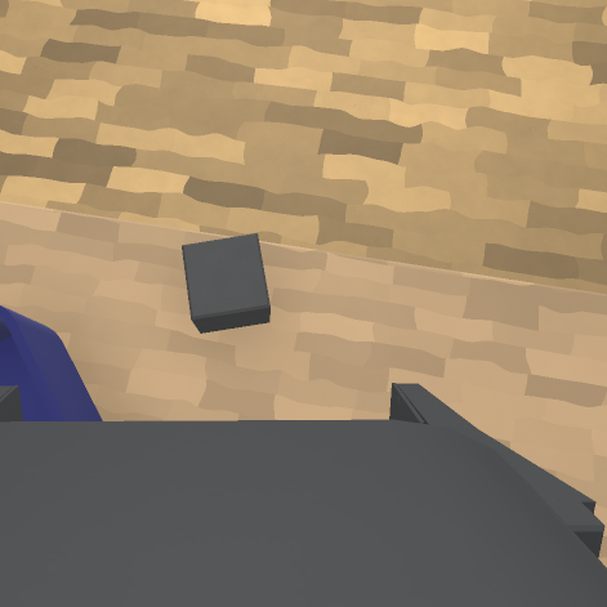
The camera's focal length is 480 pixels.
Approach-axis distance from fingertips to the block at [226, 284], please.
Approximately 160 millimetres
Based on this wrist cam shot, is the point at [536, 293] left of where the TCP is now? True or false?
False
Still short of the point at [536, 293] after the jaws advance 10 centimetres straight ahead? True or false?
True
